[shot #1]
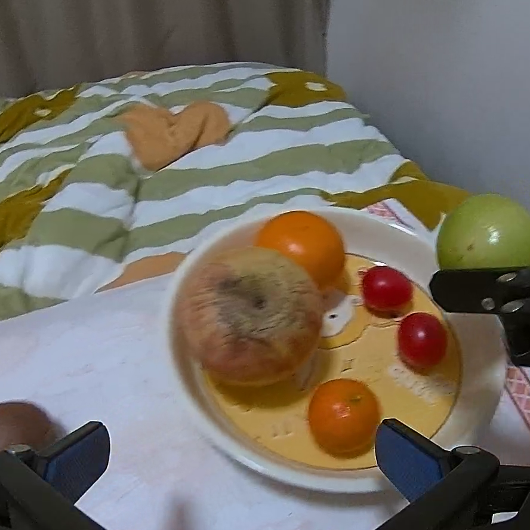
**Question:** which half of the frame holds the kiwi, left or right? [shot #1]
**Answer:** left

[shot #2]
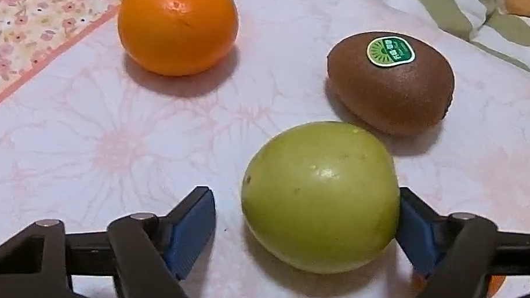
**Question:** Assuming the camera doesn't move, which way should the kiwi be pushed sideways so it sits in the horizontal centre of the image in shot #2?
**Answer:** left

